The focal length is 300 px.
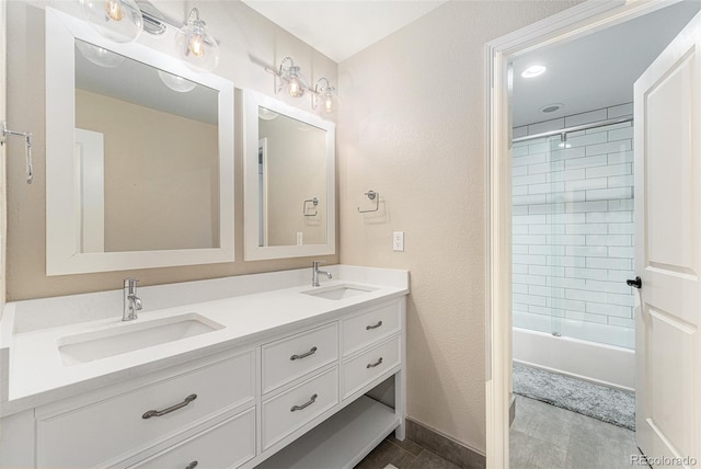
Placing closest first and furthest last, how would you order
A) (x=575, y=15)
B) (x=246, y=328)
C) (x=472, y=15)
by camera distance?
(x=246, y=328) → (x=575, y=15) → (x=472, y=15)

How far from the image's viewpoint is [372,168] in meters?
1.94

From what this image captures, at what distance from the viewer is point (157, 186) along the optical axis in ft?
4.33

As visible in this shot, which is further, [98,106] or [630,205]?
[630,205]

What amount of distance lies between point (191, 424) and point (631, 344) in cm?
337

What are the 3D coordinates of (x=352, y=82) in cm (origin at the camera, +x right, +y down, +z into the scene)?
(1, -105, 206)

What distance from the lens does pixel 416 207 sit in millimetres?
1729

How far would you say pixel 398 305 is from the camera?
172 cm

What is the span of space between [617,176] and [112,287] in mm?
3739

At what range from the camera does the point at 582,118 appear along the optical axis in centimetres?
281

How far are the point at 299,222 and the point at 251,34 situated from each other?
1082 mm

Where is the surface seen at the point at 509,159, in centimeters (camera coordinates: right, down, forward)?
(79, -37, 148)

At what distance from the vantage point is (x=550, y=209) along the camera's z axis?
9.88 feet

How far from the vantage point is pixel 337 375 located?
1326 mm

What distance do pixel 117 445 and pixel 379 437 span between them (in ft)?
3.99

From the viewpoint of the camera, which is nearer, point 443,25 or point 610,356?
point 443,25

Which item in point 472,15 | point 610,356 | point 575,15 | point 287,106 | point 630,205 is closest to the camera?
point 575,15

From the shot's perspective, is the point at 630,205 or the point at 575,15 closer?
the point at 575,15

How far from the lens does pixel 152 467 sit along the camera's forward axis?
0.81m

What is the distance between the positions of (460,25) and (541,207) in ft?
7.26

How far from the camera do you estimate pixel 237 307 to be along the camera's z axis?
1332 millimetres

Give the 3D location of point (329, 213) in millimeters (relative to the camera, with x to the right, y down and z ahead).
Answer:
(-148, -148, 2066)

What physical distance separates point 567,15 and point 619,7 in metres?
0.16
